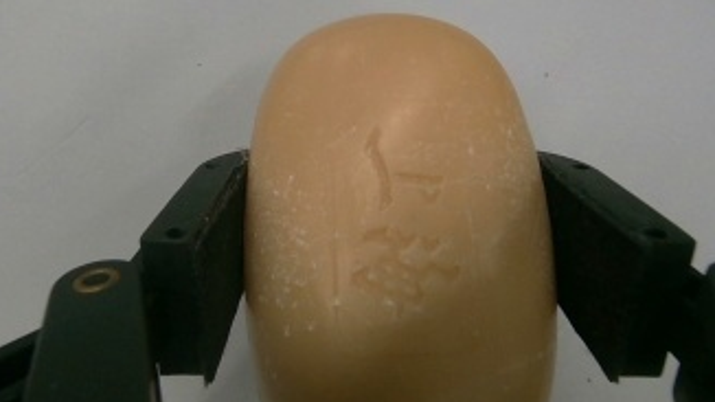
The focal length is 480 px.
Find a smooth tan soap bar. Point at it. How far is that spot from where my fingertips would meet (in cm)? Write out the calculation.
Where the fingertips would meet: at (380, 190), depth ~ 11.4 cm
Smooth tan soap bar: at (402, 297), depth ~ 7.1 cm
Forward = object depth - fingertip depth = 7.1 - 11.4 = -4.3 cm
Right of the fingertips ~ 0.0 cm
Down from the fingertips ~ 1.3 cm
Straight-line distance = sqrt(forward**2 + right**2 + down**2) = sqrt((-4.3)**2 + 0.0**2 + 1.3**2) = 4.5 cm
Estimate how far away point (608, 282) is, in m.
0.073
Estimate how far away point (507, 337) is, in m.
0.074
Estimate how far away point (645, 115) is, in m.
0.141
